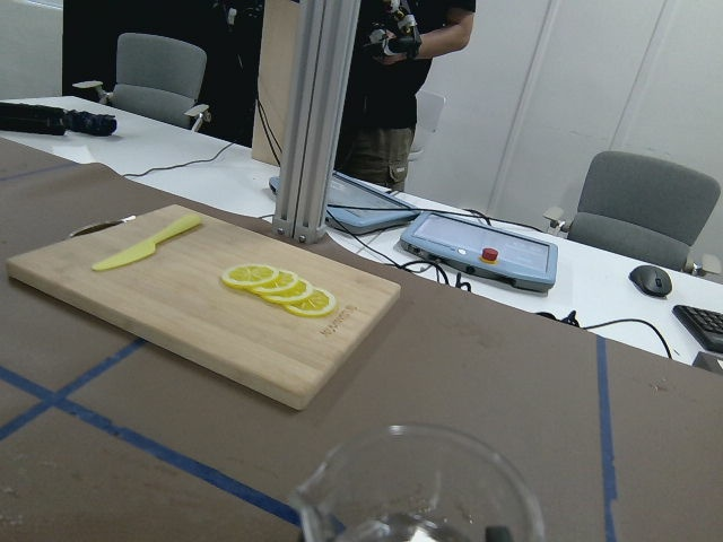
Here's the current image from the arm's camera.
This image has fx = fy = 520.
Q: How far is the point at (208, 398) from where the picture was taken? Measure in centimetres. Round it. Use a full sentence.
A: The point at (208, 398) sits 41 cm from the camera.
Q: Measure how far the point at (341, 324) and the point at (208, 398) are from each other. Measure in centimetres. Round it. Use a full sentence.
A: The actual distance between the point at (341, 324) and the point at (208, 398) is close to 15 cm.
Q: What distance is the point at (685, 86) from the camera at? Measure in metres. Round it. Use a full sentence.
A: The depth of the point at (685, 86) is 2.10 m.
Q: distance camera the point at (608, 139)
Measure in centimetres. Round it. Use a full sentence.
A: The camera sees the point at (608, 139) at a depth of 226 cm.
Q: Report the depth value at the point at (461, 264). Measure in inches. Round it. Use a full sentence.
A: Measured from the camera, the point at (461, 264) is 38 in away.
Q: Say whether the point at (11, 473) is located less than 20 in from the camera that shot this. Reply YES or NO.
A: YES
